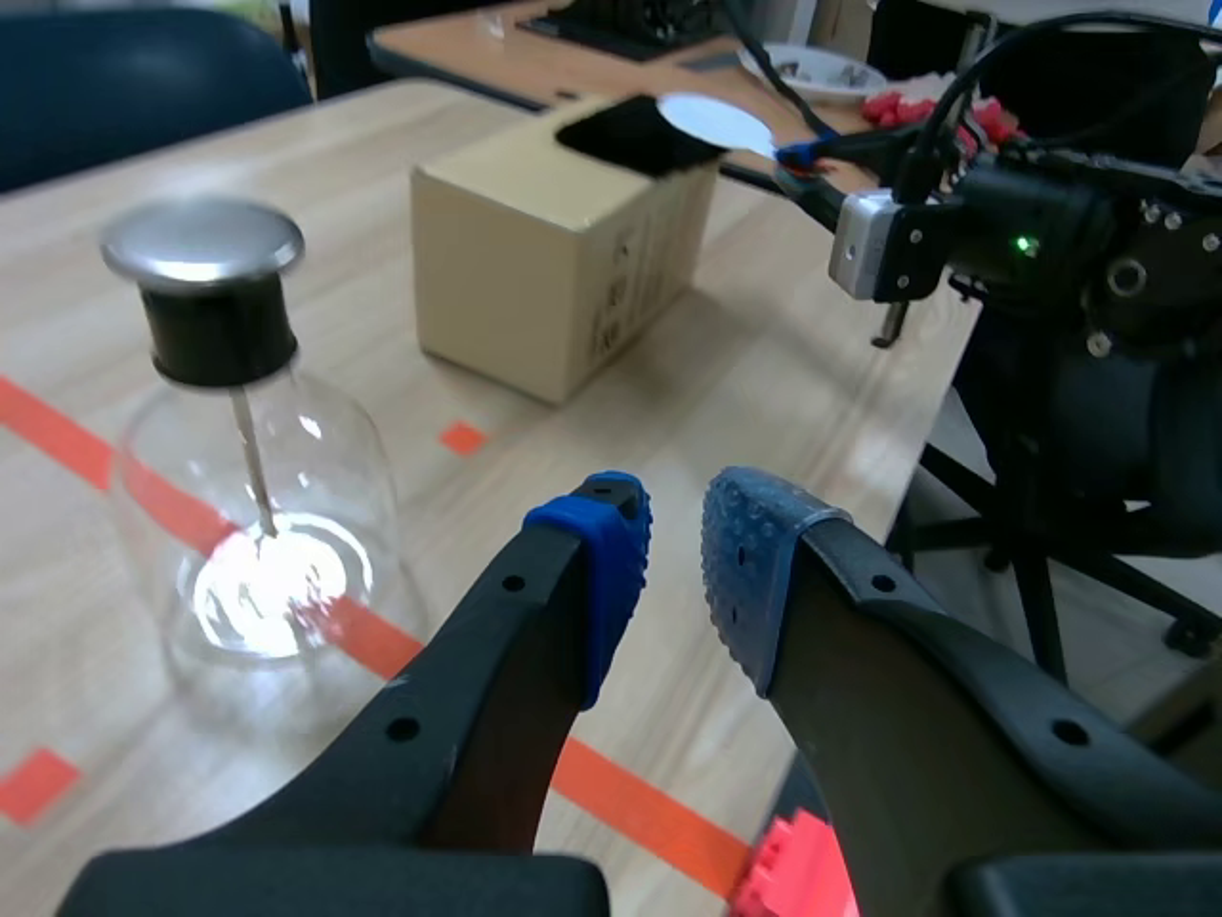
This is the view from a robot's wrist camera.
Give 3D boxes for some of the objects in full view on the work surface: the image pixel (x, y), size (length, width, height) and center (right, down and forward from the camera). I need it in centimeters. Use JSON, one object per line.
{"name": "glass jar", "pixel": [254, 499], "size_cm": [8.3, 4.9, 15.5], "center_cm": [-11.8, 0.4, 24.6]}

